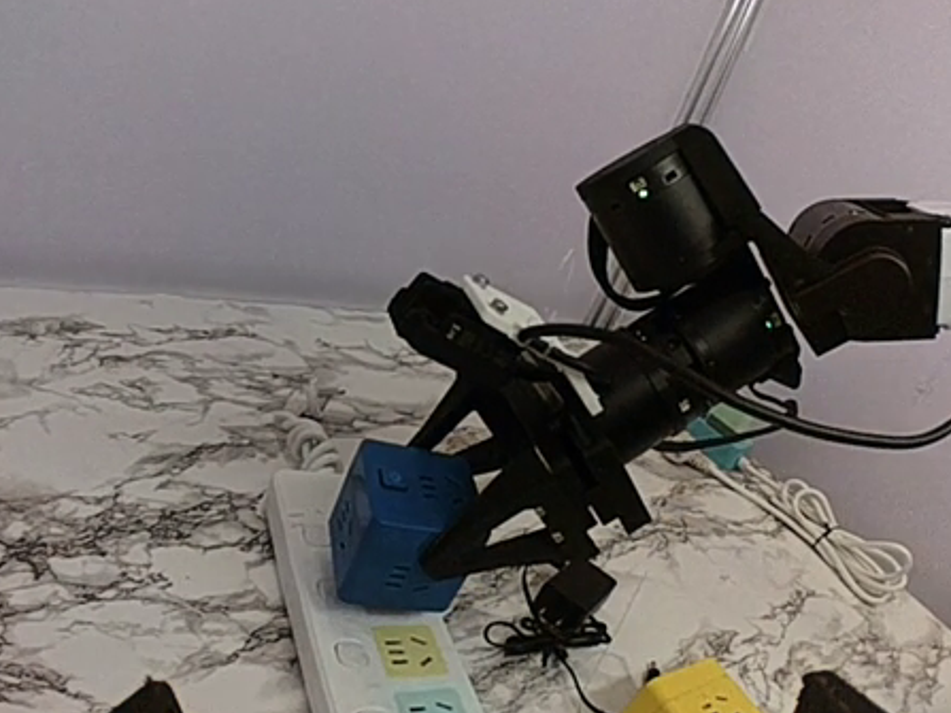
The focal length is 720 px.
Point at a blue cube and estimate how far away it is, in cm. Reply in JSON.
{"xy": [401, 499], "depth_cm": 32.3}
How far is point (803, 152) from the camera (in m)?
0.82
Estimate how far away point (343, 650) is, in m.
0.33
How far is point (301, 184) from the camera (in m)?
0.69
